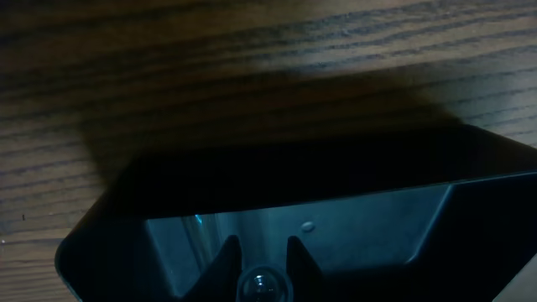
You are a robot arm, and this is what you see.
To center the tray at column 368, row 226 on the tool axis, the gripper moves 6.0 centimetres to the right and 3.5 centimetres down.
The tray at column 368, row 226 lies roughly 8.7 centimetres from the fingertips.
